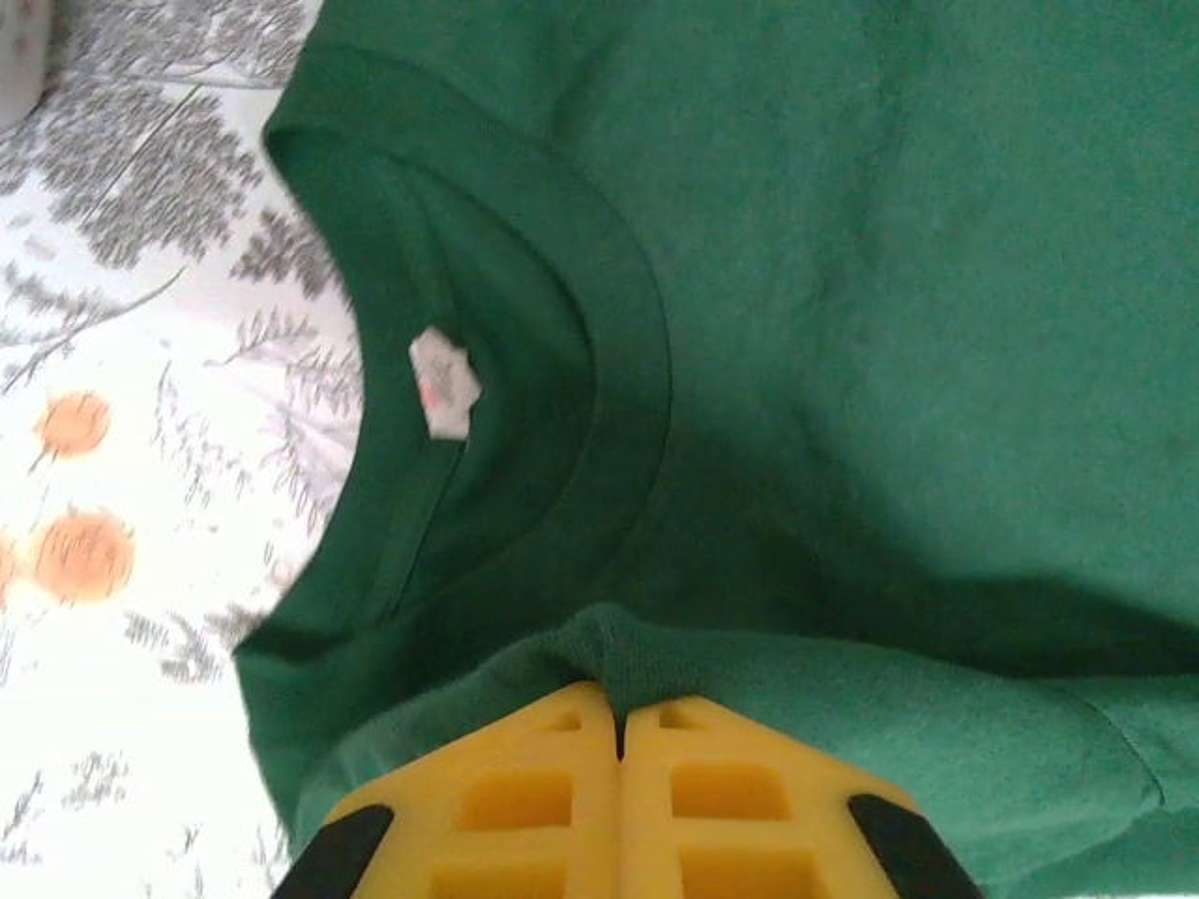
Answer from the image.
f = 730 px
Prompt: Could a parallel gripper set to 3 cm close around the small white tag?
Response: Yep.

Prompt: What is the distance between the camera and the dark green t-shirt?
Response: 21.6 cm.

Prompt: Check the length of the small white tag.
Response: 3.3 cm.

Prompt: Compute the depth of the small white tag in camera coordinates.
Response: 20.8 cm.

